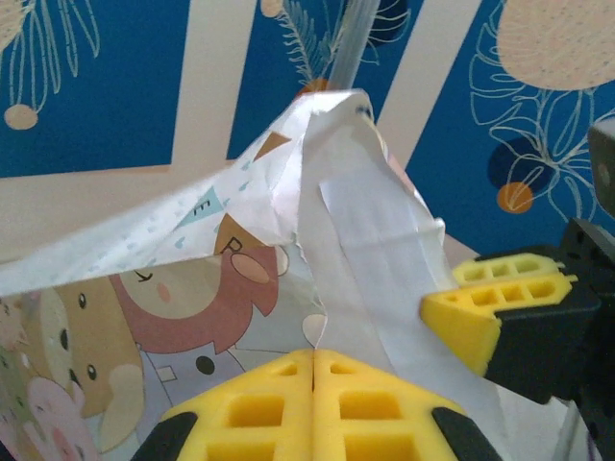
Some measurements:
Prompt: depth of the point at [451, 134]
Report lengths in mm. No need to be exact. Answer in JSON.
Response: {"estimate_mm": 766}

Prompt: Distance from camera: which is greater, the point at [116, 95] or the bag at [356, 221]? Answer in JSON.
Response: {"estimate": "point at [116, 95]"}

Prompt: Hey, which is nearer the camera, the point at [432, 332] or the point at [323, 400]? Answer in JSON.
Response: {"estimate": "point at [323, 400]"}

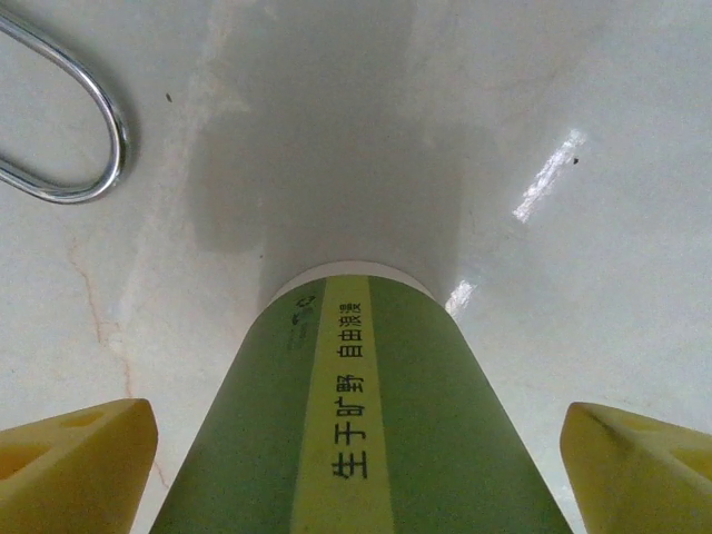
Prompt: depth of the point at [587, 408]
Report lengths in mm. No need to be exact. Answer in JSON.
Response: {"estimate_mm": 87}

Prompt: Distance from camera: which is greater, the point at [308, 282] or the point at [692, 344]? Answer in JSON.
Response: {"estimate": "point at [692, 344]"}

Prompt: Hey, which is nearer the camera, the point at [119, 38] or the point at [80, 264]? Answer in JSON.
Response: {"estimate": "point at [119, 38]"}

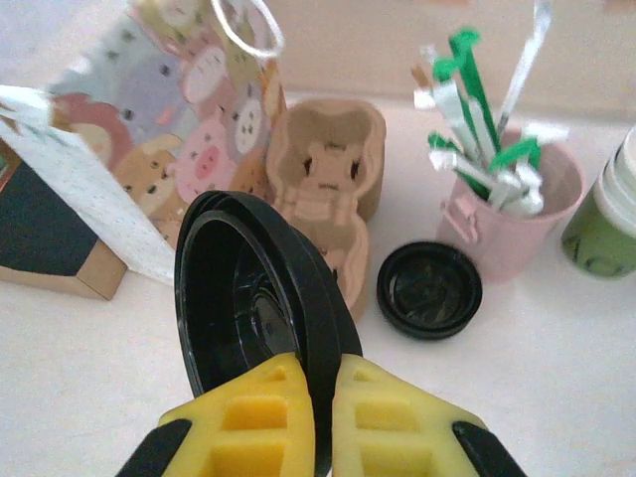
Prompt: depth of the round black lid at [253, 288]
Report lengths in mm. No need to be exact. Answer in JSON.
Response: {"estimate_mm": 144}

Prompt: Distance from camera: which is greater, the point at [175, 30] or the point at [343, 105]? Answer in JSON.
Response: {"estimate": "point at [343, 105]"}

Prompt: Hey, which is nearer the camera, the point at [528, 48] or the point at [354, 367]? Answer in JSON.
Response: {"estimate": "point at [354, 367]"}

